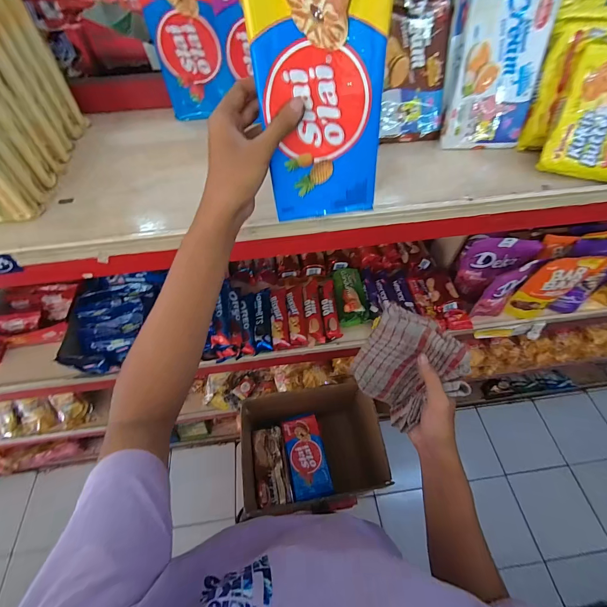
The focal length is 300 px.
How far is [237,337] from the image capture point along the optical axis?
701 millimetres

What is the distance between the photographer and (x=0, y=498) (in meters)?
1.27

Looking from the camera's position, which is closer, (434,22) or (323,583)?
(323,583)

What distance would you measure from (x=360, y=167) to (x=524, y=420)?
1717 millimetres

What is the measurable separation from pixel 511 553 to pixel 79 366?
1.79 metres

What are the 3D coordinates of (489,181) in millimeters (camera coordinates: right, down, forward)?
(284, -185, 462)

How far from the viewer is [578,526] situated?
126.4 centimetres

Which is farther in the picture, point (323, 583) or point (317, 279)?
point (317, 279)

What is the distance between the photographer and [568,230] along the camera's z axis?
26.97 inches

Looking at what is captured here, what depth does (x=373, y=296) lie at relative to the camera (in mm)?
806

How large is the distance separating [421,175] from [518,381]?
141.3 centimetres

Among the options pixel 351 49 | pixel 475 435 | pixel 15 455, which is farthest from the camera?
pixel 475 435

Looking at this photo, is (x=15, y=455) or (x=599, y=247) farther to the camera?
(x=15, y=455)

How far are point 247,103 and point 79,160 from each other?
396 millimetres

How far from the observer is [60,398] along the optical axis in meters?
0.99

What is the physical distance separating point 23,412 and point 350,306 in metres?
1.10

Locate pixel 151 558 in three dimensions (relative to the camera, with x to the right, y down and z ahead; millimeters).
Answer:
(-115, 194, 231)

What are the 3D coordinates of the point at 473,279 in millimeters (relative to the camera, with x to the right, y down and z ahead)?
(428, -62, 764)

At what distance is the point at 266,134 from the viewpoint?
11.01 inches

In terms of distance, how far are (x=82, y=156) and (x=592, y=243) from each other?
107.4cm

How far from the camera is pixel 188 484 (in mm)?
1330

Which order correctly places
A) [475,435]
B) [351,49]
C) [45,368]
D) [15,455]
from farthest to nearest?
[475,435], [15,455], [45,368], [351,49]

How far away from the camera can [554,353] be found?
100.6 centimetres
